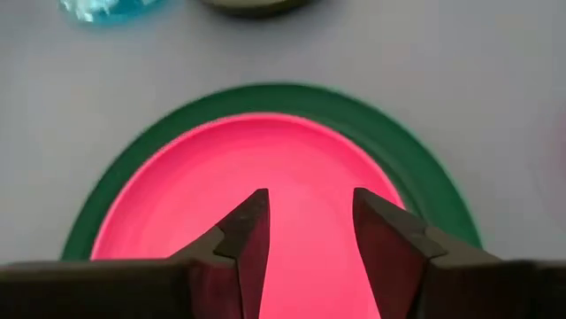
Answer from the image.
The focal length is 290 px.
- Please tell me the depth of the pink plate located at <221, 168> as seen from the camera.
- Approx. 21.2 centimeters.
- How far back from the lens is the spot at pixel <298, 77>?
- Approx. 27.7 centimeters.
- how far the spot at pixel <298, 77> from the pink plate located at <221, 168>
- Approx. 12.3 centimeters.
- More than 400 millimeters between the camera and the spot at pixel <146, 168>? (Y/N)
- N.
